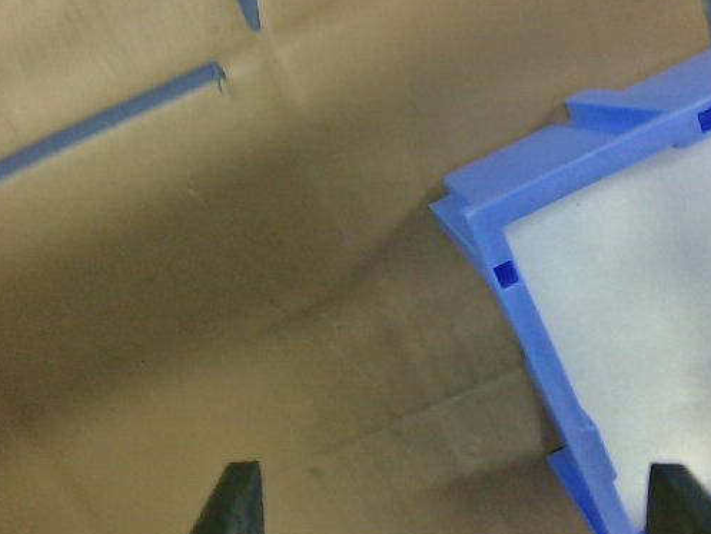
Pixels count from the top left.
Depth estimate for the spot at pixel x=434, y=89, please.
0.357 metres

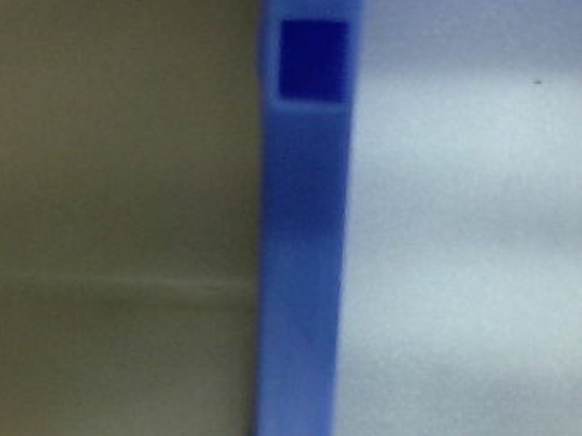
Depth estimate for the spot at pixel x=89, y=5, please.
0.222 metres

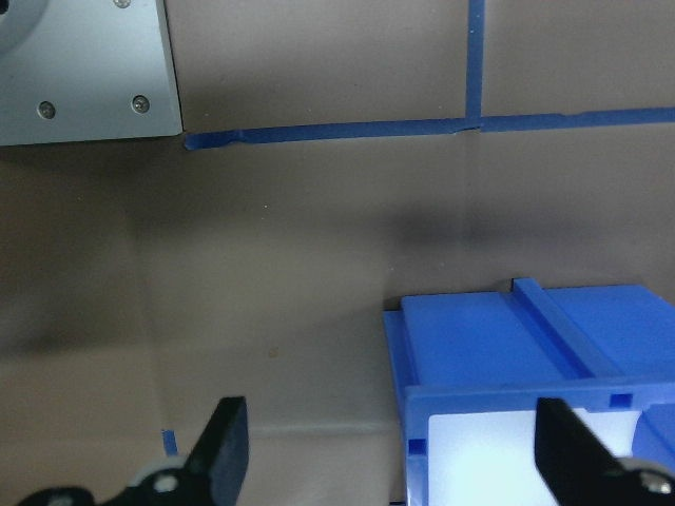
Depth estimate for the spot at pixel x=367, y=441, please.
0.401 metres

